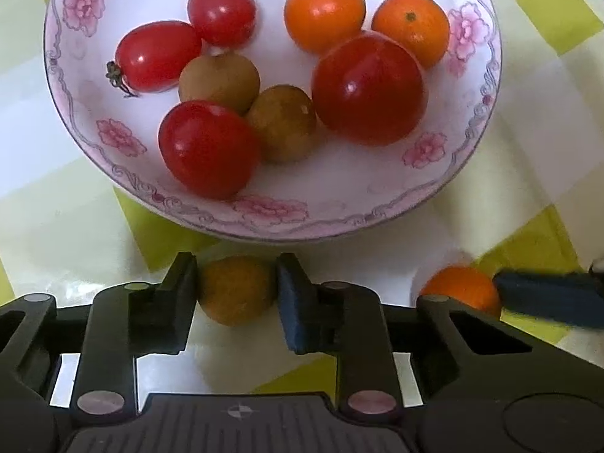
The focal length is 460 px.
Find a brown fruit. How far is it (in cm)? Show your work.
Location: (228, 79)
Opposite edges: (182, 71), (259, 88)
Apparent size = sqrt((259 - 182)^2 + (88 - 71)^2) = 79 px
Physical size ≈ 2.9 cm
Distance from the camera = focal length * physical size / apparent size = 460 * 2.9 / 79 = 16.9 cm
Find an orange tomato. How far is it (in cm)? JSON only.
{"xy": [467, 284], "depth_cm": 14.3}
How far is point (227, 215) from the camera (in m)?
0.148
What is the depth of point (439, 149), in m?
0.158
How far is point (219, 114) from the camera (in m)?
0.144
